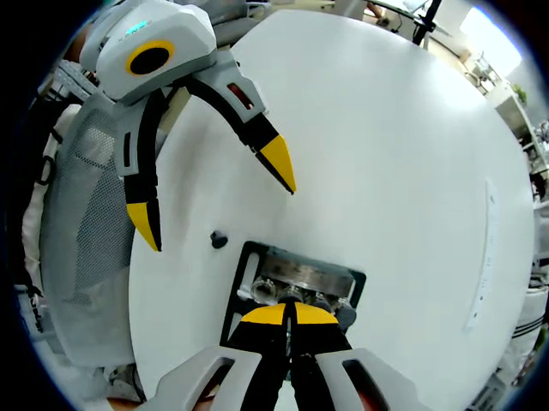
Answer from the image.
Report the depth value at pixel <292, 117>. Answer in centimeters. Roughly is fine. About 21 centimeters
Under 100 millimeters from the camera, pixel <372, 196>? Nope
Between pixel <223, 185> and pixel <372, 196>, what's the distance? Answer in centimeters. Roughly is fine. About 18 centimeters
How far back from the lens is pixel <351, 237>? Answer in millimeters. About 193 millimeters
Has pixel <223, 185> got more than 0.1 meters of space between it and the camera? Yep
